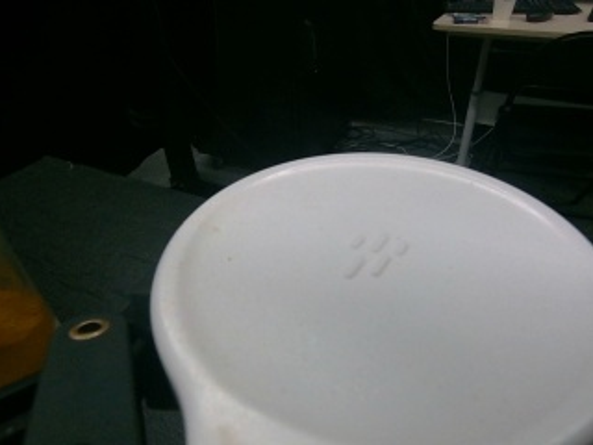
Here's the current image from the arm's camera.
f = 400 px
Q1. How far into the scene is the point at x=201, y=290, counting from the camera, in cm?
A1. 7.4 centimeters

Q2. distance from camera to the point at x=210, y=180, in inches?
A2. 73.2 inches

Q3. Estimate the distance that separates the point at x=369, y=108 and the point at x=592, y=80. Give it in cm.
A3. 132.7 centimeters

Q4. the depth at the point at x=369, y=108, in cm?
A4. 255.5 centimeters

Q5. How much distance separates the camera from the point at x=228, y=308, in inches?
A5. 2.8 inches

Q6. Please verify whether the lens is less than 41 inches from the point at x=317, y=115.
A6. nope

